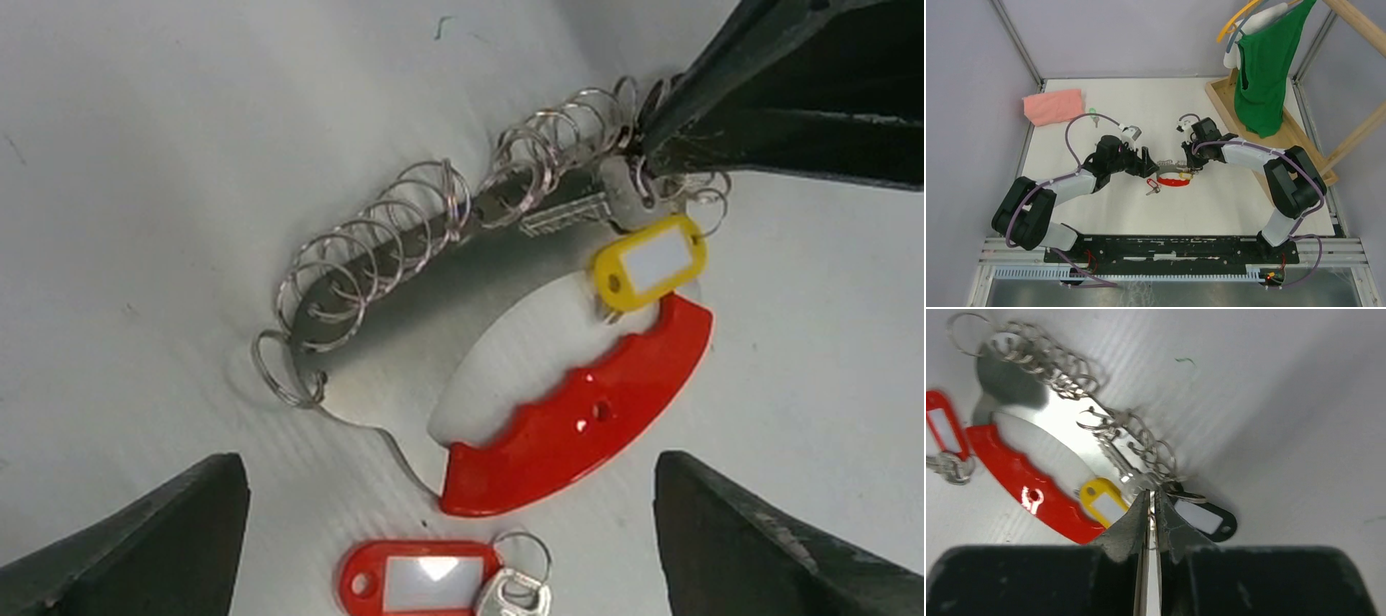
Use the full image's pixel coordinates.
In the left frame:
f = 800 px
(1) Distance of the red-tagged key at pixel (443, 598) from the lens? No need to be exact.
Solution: 21 cm
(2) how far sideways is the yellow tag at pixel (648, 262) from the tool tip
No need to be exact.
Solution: 6 cm to the right
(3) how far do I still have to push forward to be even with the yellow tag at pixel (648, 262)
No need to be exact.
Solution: 11 cm
